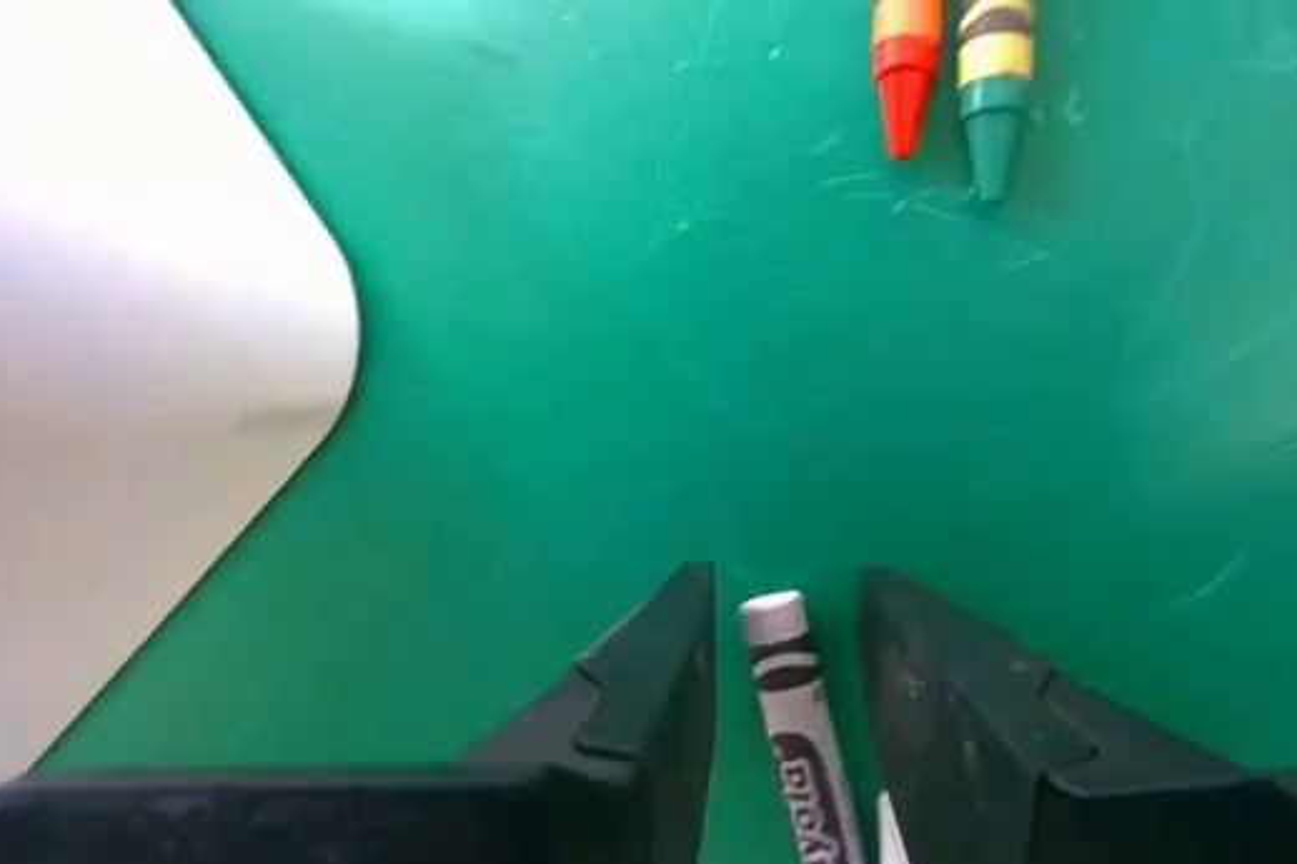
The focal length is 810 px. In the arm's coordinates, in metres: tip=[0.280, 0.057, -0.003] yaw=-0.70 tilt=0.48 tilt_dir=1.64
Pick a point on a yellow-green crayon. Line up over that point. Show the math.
Yellow-green crayon: at (995, 96)
Where the gripper would land: (793, 598)
Offset right in the image ~ 0.026 m
Offset up in the image ~ 0.062 m
Image right, in the arm's axes = (cos(yaw), sin(yaw)) = (cos(-0.70), sin(-0.70)) = (0.765, -0.644)
Image up, in the arm's axes = (-sin(yaw), cos(yaw)) = (0.644, 0.765)
Move = offset right * image right + offset up * image up = 0.026 * (0.765, -0.644) + 0.062 * (0.644, 0.765) = (0.060, 0.031) m
Goal = tip + move = (0.280, 0.057) + (0.060, 0.031) = (0.340, 0.088) m
Length of the move = sqrt(0.060**2 + 0.031**2) = 0.068 m
Lined up before moving (within 0.02 m)? 0.068 >= 0.02, so no
